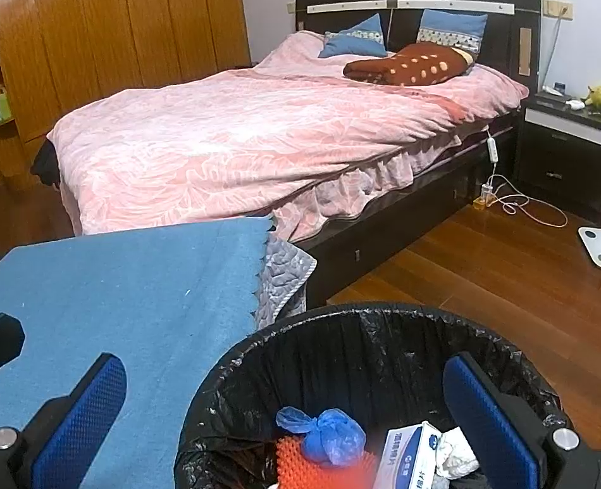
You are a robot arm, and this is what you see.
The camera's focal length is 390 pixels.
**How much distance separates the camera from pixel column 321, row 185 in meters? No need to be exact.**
1.04 metres.

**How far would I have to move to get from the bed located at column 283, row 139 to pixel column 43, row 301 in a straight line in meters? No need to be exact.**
0.71 metres.

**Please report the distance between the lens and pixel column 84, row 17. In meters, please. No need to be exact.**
2.40 metres.

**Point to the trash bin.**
column 365, row 476

